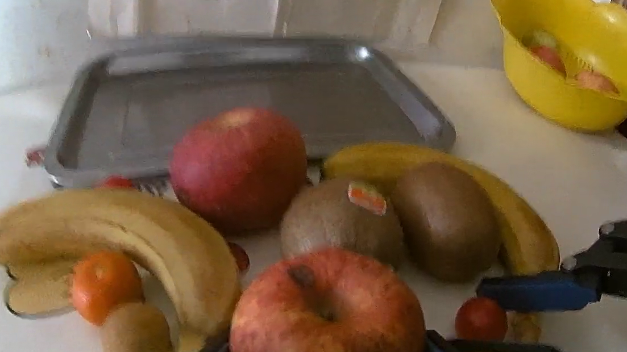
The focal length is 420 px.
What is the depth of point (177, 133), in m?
0.293
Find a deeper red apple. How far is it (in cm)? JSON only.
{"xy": [240, 166], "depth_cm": 18.7}
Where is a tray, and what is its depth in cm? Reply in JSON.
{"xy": [145, 109], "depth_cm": 31.2}
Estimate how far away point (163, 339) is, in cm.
15.2
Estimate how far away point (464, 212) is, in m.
0.195
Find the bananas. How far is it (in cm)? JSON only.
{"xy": [118, 234], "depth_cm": 17.4}
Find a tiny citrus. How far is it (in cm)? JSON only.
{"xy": [104, 277], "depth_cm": 15.8}
